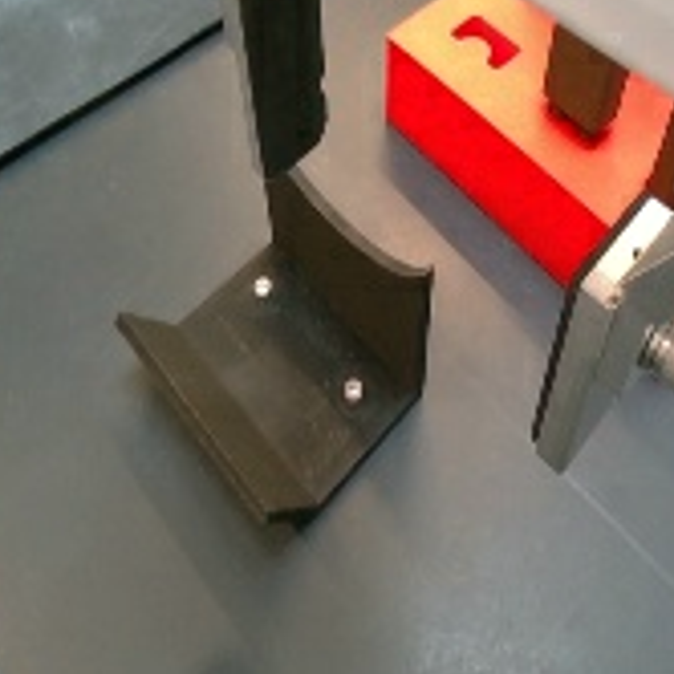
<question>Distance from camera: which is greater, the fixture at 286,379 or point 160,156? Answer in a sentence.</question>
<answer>My answer is point 160,156.</answer>
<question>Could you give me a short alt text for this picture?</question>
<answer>Gripper above a dark holder beside a red block</answer>
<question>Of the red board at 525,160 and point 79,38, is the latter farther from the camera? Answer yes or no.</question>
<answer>yes</answer>
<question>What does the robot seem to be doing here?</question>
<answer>Possibly reaching toward a dark holder</answer>
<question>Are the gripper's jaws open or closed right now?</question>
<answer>The gripper is open, with a wide gap between its jaws.</answer>
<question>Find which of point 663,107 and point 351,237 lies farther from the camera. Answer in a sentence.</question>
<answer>Point 663,107 is further away.</answer>
